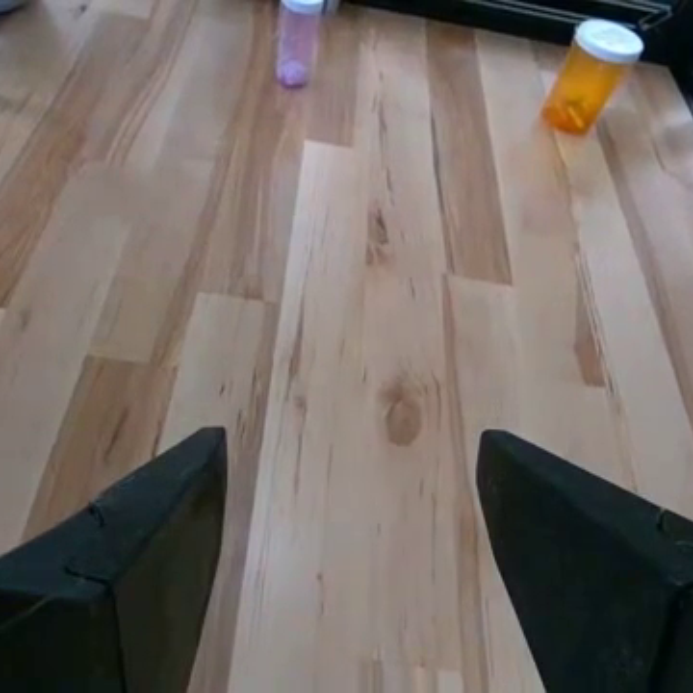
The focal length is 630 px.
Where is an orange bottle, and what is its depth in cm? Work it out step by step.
Pixel: (605, 49)
Edge pixels: (563, 66), (614, 87)
Size in pixels = √((614 - 563)² + (87 - 66)²) = 55 px
Actual size ≈ 4.0 cm
Depth = focal length · actual size / size in pixels = 630 · 4.0 / 55 = 45.8 cm
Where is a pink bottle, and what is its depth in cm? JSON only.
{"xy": [301, 45], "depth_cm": 43.4}
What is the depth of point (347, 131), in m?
0.432
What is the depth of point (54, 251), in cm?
33.3
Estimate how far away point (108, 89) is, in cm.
42.0
